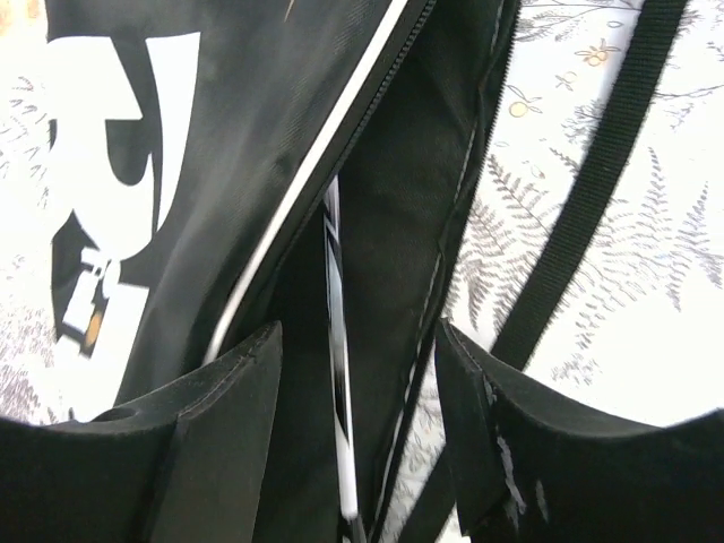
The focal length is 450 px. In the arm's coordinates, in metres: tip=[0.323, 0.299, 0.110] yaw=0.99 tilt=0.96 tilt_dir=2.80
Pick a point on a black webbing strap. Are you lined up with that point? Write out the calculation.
Black webbing strap: pixel (625, 113)
Where the gripper would land if lowered vertically: (413, 321)
Gap right in the image ≈ 0.102 m
Gap up in the image ≈ 0.100 m
Image right, in the arm's axes = (cos(yaw), sin(yaw)) = (cos(0.99), sin(0.99)) = (0.549, 0.836)
Image up, in the arm's axes = (-sin(yaw), cos(yaw)) = (-0.836, 0.549)
Move = gap right · image right + gap up · image up = 0.102 · (0.549, 0.836) + 0.100 · (-0.836, 0.549) = (-0.028, 0.140) m
Goal = tip + move = (0.323, 0.299) + (-0.028, 0.140) = (0.295, 0.439) m
Length of the move = √((-0.028)² + 0.140²) = 0.143 m
Lined up (within 0.02 m)? 0.143 ≥ 0.02, so no
